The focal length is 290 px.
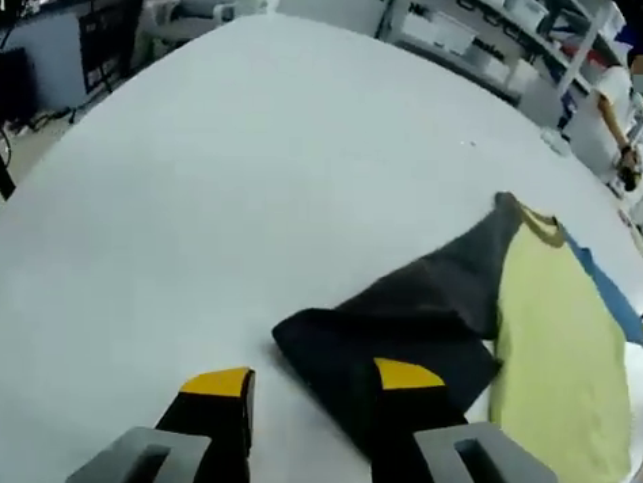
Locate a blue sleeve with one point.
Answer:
(607, 286)

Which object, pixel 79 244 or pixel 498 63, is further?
pixel 498 63

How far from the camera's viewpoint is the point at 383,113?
0.35m

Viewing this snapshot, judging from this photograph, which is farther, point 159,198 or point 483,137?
point 483,137

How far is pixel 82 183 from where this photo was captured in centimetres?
15.9

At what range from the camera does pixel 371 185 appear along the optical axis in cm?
24.4

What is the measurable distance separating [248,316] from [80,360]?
0.328ft

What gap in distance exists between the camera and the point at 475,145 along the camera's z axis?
39.4 cm

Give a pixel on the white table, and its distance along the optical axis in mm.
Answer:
(227, 178), 203 mm

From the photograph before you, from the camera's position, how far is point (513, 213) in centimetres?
29.0

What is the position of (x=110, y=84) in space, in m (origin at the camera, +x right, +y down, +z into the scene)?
(-1.509, -1.114, 1.420)

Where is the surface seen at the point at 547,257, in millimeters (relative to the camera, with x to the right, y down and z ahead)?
(274, 21, 270)

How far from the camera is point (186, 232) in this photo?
0.545 ft

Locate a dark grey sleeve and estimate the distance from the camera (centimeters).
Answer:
(417, 308), 15.9 centimeters

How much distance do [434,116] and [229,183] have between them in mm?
369

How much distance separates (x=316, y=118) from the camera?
29.1cm

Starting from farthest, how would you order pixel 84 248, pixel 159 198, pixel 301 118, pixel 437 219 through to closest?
pixel 301 118
pixel 437 219
pixel 159 198
pixel 84 248

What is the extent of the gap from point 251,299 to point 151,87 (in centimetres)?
28.1

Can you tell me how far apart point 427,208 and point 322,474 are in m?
0.23

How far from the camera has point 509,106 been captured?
85.0 cm

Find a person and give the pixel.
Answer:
(613,98)
